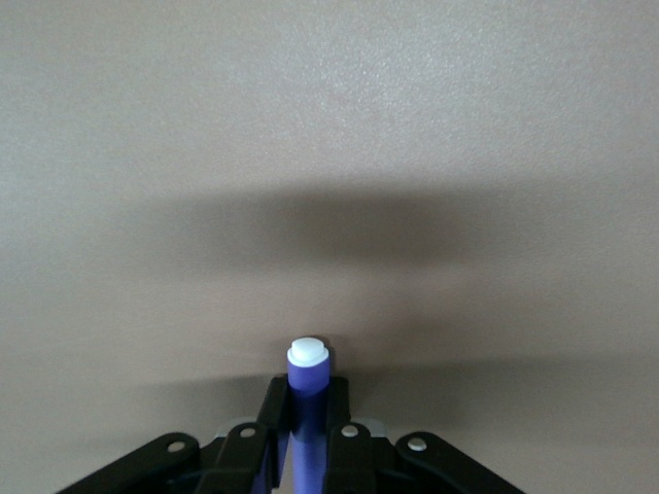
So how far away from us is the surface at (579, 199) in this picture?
12.9 centimetres.

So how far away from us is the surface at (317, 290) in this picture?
14.5 centimetres.

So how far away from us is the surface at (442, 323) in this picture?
14.3 centimetres.

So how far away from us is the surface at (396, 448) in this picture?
11.0 centimetres.

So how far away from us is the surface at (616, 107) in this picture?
12.2 centimetres.

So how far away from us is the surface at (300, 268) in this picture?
14.4 centimetres.

